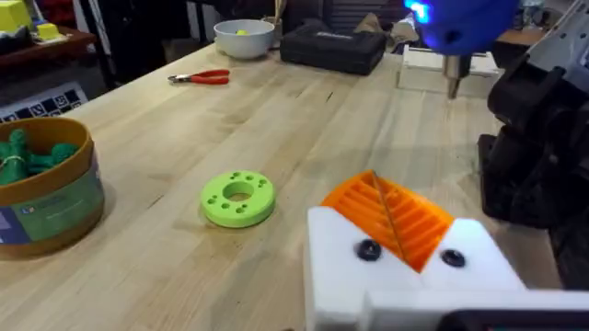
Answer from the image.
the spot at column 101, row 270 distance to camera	34 cm
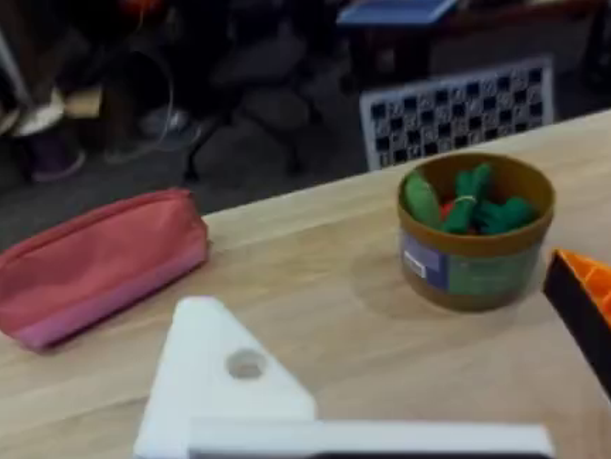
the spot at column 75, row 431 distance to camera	45 cm
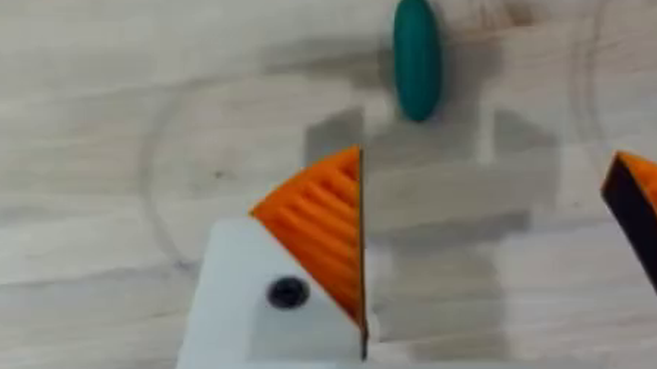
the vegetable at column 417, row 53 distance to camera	37 cm
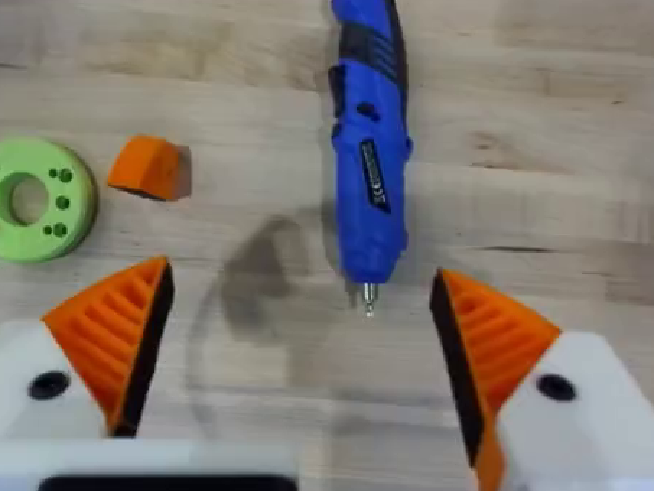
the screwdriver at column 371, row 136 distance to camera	35 cm
